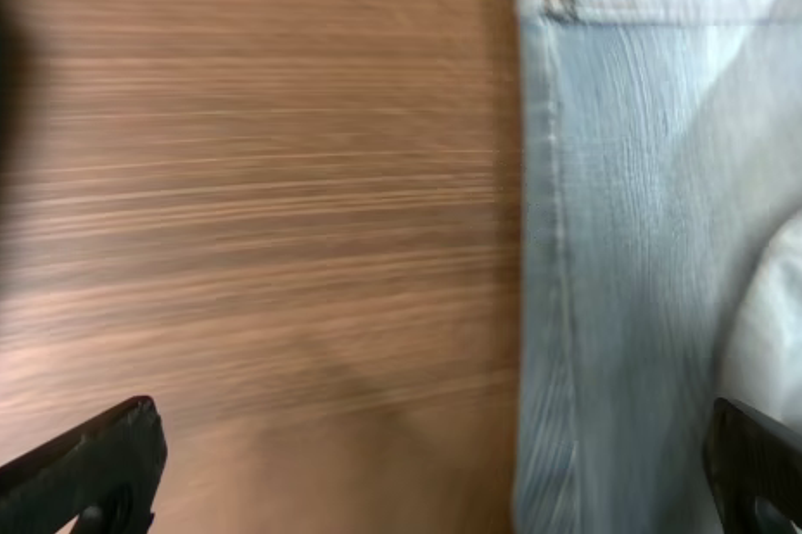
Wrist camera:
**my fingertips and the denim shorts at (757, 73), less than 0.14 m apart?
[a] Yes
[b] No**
b

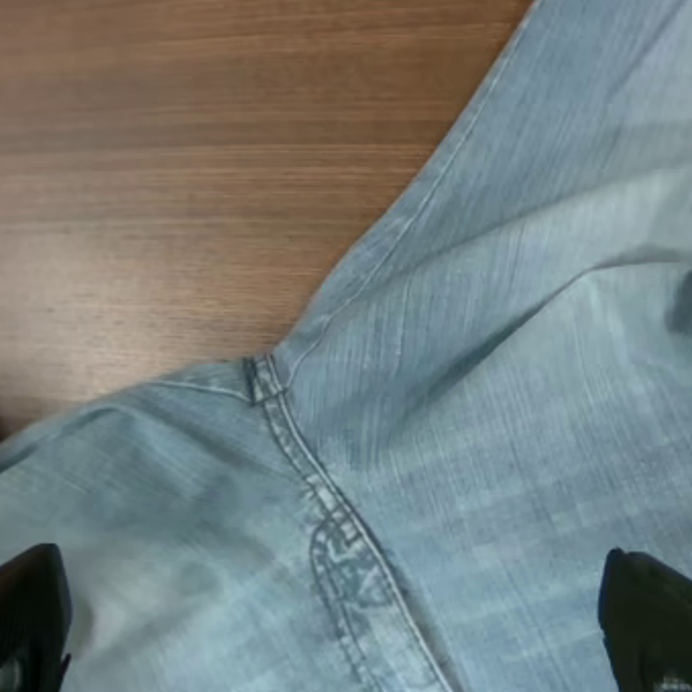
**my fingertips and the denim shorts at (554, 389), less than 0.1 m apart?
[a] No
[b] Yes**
a

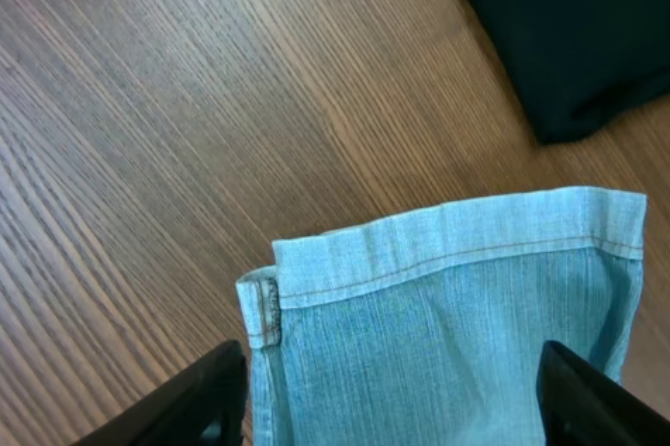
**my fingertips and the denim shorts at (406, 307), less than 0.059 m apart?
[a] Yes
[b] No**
b

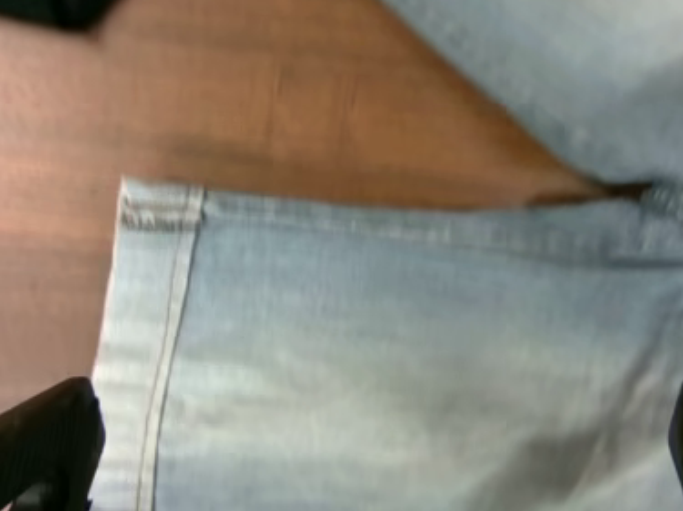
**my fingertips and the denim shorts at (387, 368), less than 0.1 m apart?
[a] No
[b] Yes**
a

